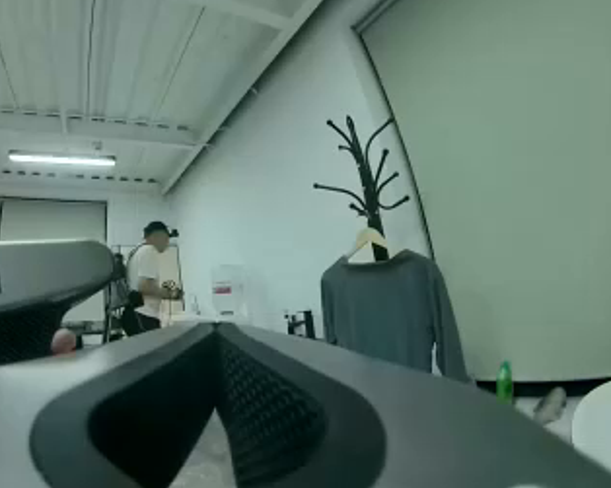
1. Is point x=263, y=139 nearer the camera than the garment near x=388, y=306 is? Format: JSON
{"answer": false}
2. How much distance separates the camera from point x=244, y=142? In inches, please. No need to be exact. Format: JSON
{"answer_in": 101}
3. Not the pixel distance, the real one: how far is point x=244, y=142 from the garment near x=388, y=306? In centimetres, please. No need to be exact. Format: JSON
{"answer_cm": 210}
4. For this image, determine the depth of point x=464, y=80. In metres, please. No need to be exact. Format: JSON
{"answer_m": 1.23}
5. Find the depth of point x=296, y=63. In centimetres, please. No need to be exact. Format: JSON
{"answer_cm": 190}
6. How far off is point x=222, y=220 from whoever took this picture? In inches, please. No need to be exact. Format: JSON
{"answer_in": 119}
